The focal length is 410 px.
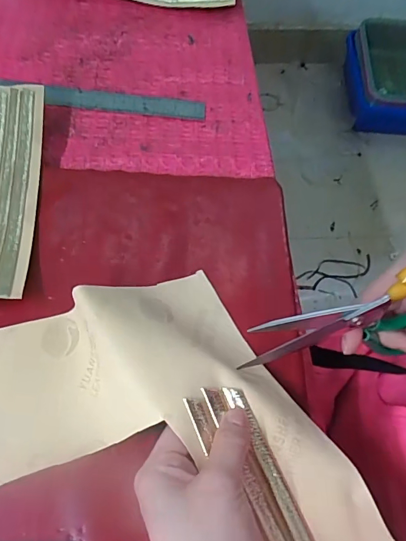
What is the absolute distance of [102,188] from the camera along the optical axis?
1.106 feet

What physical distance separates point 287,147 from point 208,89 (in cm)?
113.2

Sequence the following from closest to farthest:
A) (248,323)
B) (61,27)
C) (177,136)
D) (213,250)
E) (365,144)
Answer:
1. (248,323)
2. (213,250)
3. (177,136)
4. (61,27)
5. (365,144)

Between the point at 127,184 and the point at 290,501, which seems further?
the point at 127,184

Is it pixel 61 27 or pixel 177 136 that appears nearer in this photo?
pixel 177 136

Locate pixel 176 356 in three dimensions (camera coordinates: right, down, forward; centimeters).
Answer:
(-1.7, 5.2, 24.3)

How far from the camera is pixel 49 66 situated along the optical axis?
0.43 m

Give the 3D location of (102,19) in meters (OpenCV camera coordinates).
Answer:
(-0.115, -0.272, 0.471)

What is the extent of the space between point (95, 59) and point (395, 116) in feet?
4.61

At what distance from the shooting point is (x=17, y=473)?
0.717 feet

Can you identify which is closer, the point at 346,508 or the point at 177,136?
the point at 346,508

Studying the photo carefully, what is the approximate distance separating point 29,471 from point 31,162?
235mm

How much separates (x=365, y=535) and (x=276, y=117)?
1.53 m

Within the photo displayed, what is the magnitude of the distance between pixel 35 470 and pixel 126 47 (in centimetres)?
41.9

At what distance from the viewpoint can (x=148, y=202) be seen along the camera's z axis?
1.123 feet

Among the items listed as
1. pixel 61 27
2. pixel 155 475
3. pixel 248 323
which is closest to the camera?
pixel 155 475

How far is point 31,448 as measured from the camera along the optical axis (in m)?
0.23

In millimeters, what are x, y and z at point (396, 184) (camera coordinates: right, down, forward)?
(630, -273, 1536)

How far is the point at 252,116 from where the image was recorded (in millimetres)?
431

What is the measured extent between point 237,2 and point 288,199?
3.151ft

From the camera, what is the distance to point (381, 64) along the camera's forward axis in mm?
1620

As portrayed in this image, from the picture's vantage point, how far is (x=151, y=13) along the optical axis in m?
0.48

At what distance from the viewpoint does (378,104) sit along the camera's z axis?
4.993 feet
